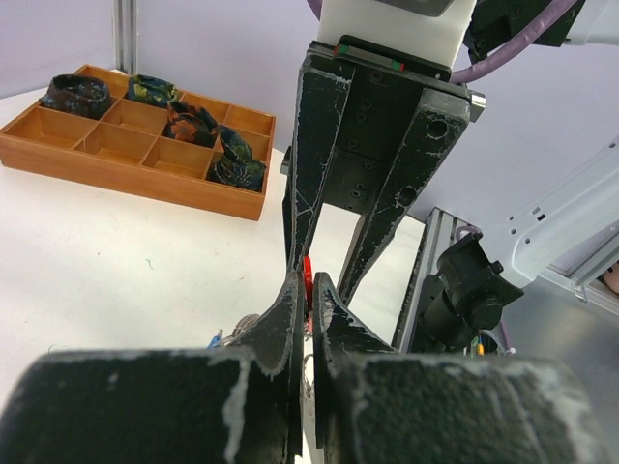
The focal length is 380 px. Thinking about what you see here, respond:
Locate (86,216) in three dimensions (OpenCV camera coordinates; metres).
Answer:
(-0.293, -0.020, 0.478)

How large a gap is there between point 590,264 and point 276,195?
1.913ft

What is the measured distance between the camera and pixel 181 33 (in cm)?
74.4

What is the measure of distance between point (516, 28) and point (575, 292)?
2.126 feet

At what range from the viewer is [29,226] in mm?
442

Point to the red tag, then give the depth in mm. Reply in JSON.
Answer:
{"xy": [308, 275], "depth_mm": 142}

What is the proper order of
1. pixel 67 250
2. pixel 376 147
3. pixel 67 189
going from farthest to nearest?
pixel 67 189 > pixel 67 250 > pixel 376 147

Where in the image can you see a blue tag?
(214, 339)

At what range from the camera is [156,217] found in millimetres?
513

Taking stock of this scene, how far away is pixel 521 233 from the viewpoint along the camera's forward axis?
382 millimetres

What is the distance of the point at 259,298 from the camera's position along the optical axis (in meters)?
0.469

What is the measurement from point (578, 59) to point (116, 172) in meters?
0.679

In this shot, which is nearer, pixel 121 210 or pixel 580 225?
pixel 580 225

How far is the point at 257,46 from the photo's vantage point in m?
0.702

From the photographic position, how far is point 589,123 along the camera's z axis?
58.8 centimetres

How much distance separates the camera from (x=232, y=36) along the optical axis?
27.94 inches

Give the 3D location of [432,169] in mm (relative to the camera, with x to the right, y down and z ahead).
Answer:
(51, -27, 162)

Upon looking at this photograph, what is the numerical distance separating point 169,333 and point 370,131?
1.073ft

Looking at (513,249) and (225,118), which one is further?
(225,118)
